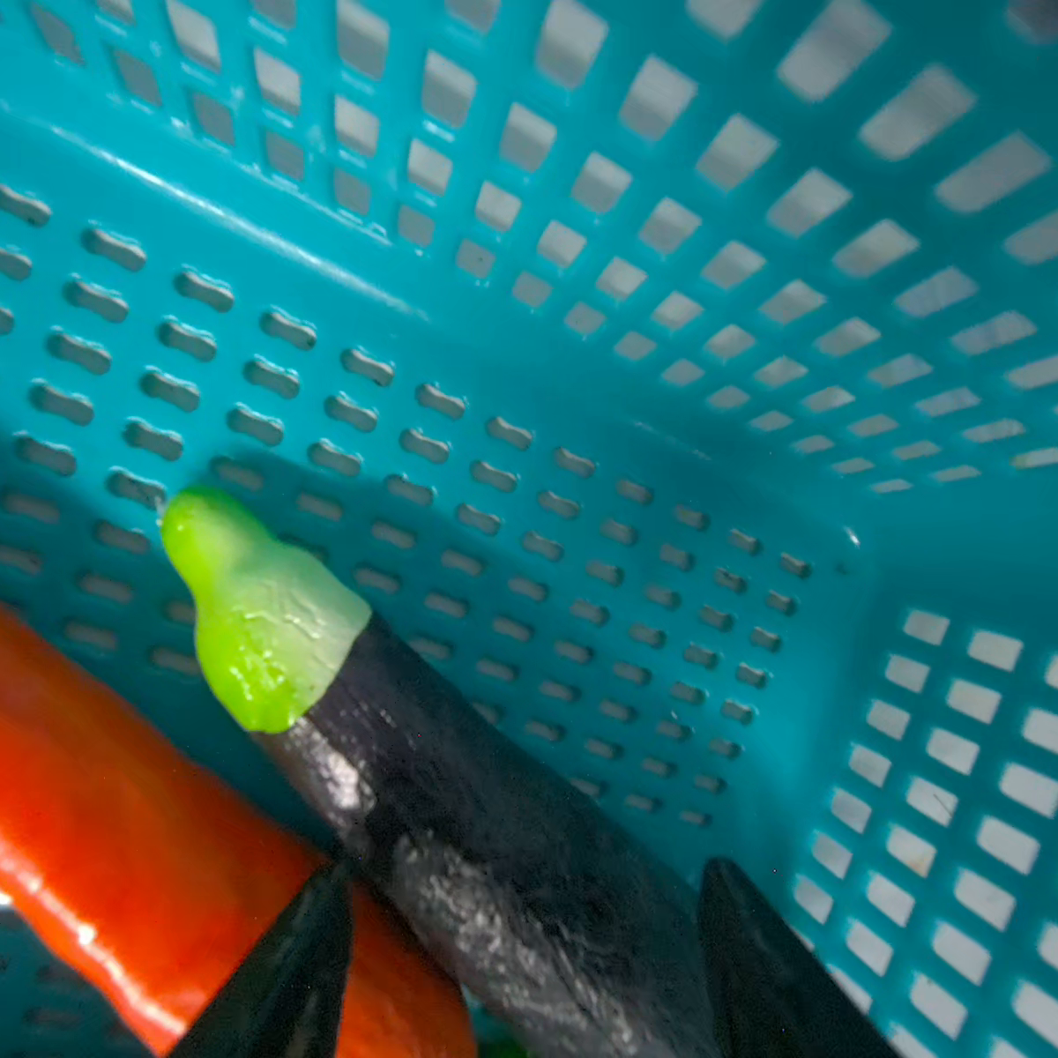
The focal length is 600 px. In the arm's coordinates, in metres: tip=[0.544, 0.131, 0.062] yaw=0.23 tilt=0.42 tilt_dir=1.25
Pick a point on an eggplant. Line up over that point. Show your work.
Eggplant: at (480, 844)
Where the gripper would land: (509, 895)
Gap right in the picture ≈ -0.004 m
Gap up in the picture ≈ 0.007 m
Picture right, in the arm's axes = (cos(yaw), sin(yaw)) = (cos(0.23), sin(0.23)) = (0.974, 0.228)
Picture up, in the arm's axes = (-sin(yaw), cos(yaw)) = (-0.228, 0.974)
Move = gap right × picture right + gap up × picture up = -0.004 × (0.974, 0.228) + 0.007 × (-0.228, 0.974) = (-0.005, 0.006) m
New position = tip + move = (0.544, 0.131) + (-0.005, 0.006) = (0.539, 0.137) m
Length of the move = √((-0.005)² + 0.006²) = 0.008 m
Lined up before moving (within 0.02 m)? 0.008 < 0.02, so yes
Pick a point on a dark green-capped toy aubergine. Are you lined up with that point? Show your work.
Dark green-capped toy aubergine: at (432, 778)
Where the gripper would land: (509, 895)
Gap right in the picture ≈ -0.011 m
Gap up in the picture ≈ 0.016 m
Picture right, in the arm's axes = (cos(yaw), sin(yaw)) = (cos(0.23), sin(0.23)) = (0.974, 0.228)
Picture up, in the arm's axes = (-sin(yaw), cos(yaw)) = (-0.228, 0.974)
Move = gap right × picture right + gap up × picture up = -0.011 × (0.974, 0.228) + 0.016 × (-0.228, 0.974) = (-0.014, 0.013) m
New position = tip + move = (0.544, 0.131) + (-0.014, 0.013) = (0.530, 0.144) m
Length of the move = √((-0.014)² + 0.013²) = 0.019 m
Lined up (within 0.02 m)? 0.019 < 0.02, so yes
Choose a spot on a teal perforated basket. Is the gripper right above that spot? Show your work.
Teal perforated basket: at (569, 231)
Where the gripper would land: (509, 895)
Gap right in the picture ≈ 0.011 m
Gap up in the picture ≈ 0.097 m
Picture right, in the arm's axes = (cos(yaw), sin(yaw)) = (cos(0.23), sin(0.23)) = (0.974, 0.228)
Picture up, in the arm's axes = (-sin(yaw), cos(yaw)) = (-0.228, 0.974)
Move = gap right × picture right + gap up × picture up = 0.011 × (0.974, 0.228) + 0.097 × (-0.228, 0.974) = (-0.011, 0.097) m
New position = tip + move = (0.544, 0.131) + (-0.011, 0.097) = (0.533, 0.228) m
Length of the move = √((-0.011)² + 0.097²) = 0.098 m
Lined up (within 0.02 m)? 0.098 ≥ 0.02, so no
